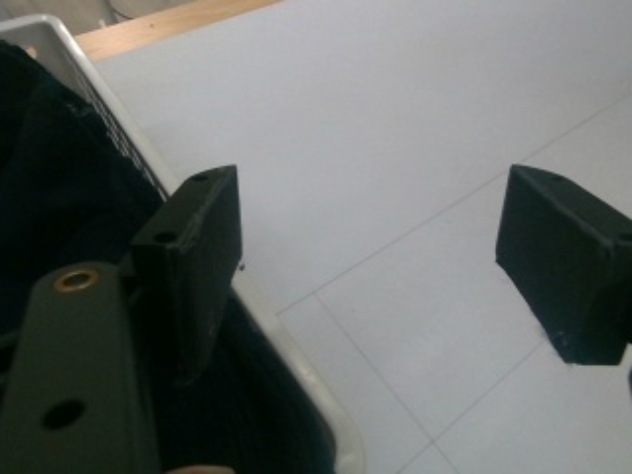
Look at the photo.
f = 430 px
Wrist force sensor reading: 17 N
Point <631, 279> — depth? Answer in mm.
74 mm
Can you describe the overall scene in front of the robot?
Two dark gripper jaws reach over a pale surface marked with thin straight lines. On the left is a light-coloured plastic basket with dark fabric inside, and a strip of wood is visible along the top edge.
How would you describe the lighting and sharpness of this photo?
Dim and slightly soft, with dark shadows.
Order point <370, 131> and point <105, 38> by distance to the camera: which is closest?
Point <370, 131>
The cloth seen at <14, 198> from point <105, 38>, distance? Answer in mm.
304 mm
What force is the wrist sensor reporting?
The wrist force sensor is reporting 17 N.
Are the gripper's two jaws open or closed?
The gripper's jaws are wide open.
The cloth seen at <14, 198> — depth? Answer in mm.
213 mm
